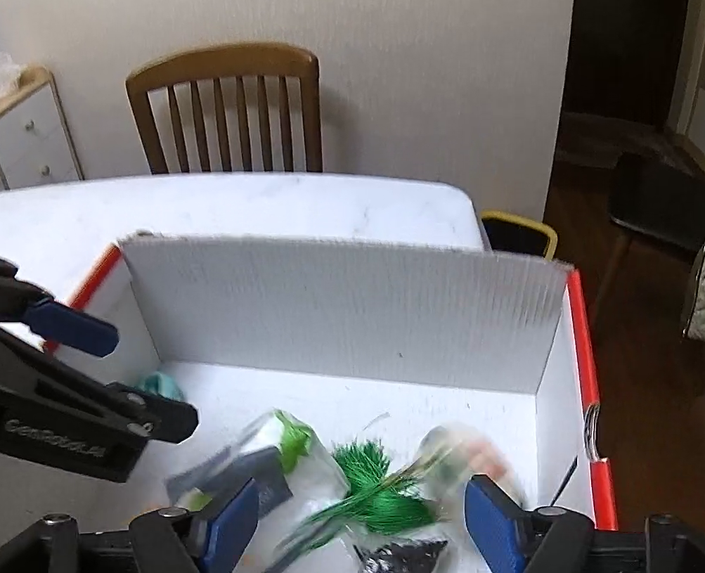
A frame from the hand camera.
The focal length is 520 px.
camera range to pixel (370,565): 228 mm
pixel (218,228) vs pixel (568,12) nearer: pixel (218,228)
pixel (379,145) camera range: 1271 mm
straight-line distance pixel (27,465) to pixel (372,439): 203 mm
